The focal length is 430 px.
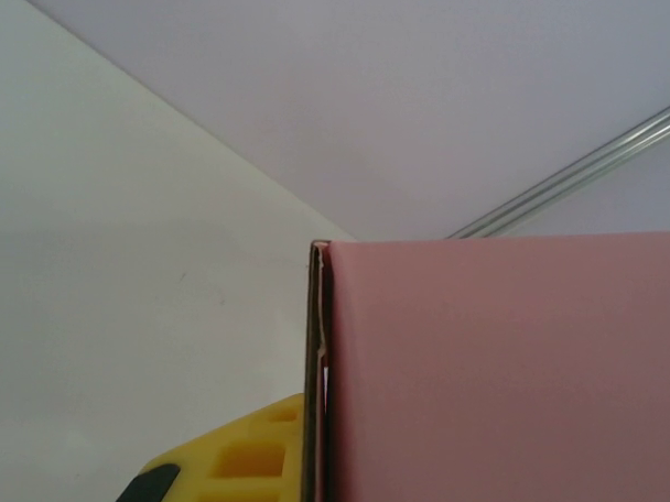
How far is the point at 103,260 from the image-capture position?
0.865 ft

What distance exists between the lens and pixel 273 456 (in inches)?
2.78

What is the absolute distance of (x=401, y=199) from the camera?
0.689 m

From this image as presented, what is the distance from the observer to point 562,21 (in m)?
0.513

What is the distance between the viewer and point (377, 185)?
646 mm

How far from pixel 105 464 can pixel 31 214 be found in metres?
0.142

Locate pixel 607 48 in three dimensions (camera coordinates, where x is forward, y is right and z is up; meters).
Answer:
(0.567, 0.357, 0.265)

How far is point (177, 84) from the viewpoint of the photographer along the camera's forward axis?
1.446 ft

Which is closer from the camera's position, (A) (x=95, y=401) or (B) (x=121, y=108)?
(A) (x=95, y=401)

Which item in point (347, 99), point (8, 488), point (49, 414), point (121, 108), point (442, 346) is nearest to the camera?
point (442, 346)

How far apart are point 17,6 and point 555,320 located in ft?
1.412

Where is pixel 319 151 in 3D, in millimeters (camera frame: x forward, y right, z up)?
(561, -21, 129)

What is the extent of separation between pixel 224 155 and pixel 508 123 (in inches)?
15.97

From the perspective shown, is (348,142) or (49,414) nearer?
(49,414)

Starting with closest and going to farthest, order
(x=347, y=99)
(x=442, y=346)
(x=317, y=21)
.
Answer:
(x=442, y=346) → (x=317, y=21) → (x=347, y=99)

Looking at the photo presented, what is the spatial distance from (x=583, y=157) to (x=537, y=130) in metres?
0.147

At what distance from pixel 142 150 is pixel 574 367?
37.0 cm

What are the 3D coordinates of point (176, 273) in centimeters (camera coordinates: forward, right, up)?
(31.4, -11.6, -1.6)

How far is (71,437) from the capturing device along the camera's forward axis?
0.636ft

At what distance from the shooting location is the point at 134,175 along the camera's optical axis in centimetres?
33.4

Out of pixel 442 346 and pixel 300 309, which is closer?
pixel 442 346

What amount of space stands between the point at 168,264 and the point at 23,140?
0.117m

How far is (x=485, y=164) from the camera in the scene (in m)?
0.680
